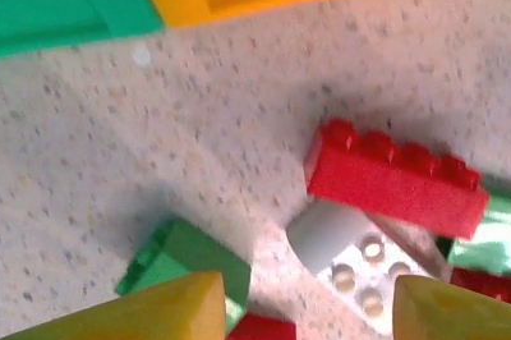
Shove the red lego seen at x=405, y=183 away from the green lego seen at x=507, y=246: does it go left or right in this picture?
left
Which vertical edge of the picture, right or left, is nearest to the red lego seen at x=405, y=183?
right
To push the green lego seen at x=507, y=246 toward the gripper, which side of it should your hand go on, left or right, as seen from the camera?
right
